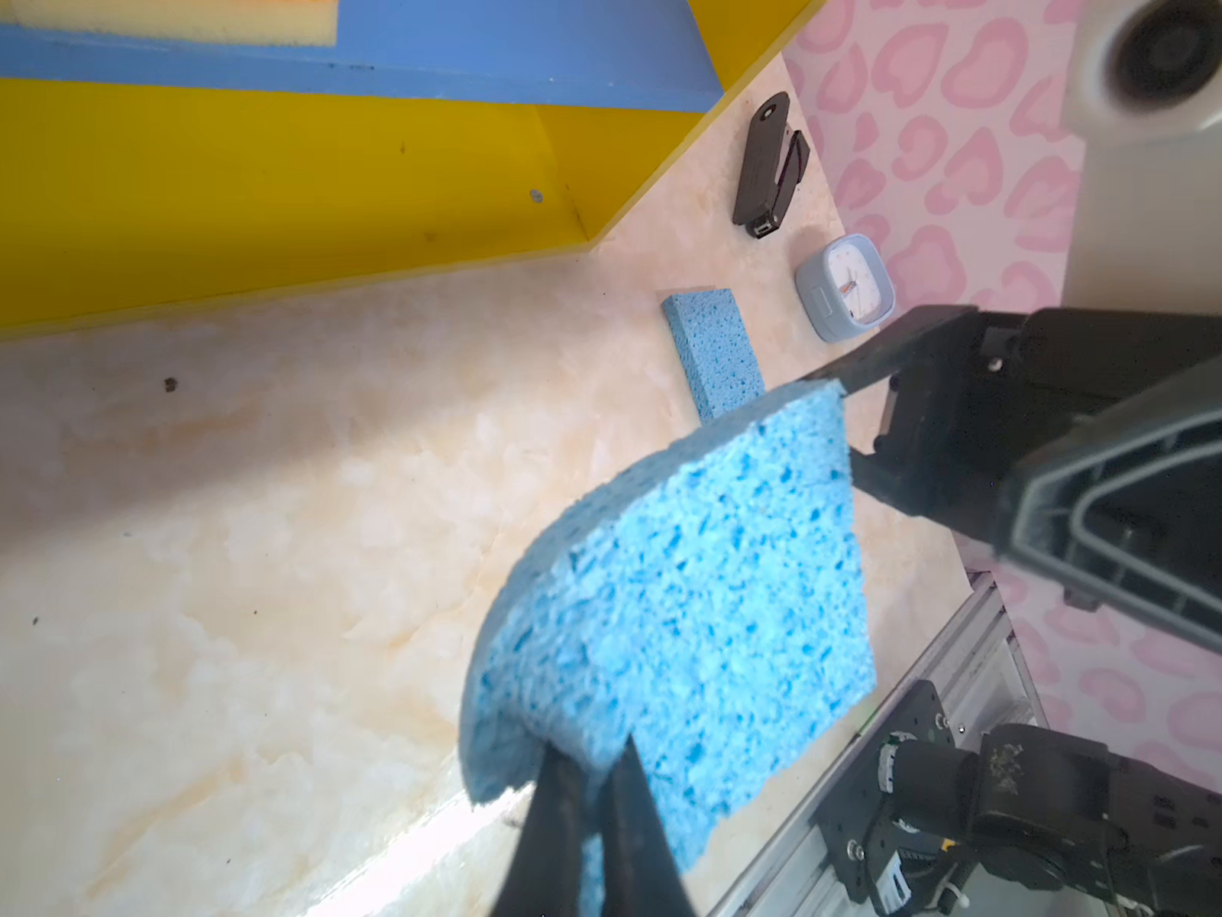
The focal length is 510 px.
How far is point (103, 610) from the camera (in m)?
0.210
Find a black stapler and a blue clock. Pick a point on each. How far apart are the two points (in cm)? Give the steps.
Black stapler: pixel (766, 170), depth ≈ 49.0 cm
Blue clock: pixel (846, 285), depth ≈ 51.0 cm
Gap in the image plane ≈ 13.0 cm
Depth gap = 51.0 - 49.0 = 2.0 cm
Distance = sqrt(gap in the image plane^2 + depth gap^2) = sqrt(13.0^2 + 2.0^2) = 13.2 cm
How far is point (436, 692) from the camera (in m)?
0.270
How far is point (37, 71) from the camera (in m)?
0.122
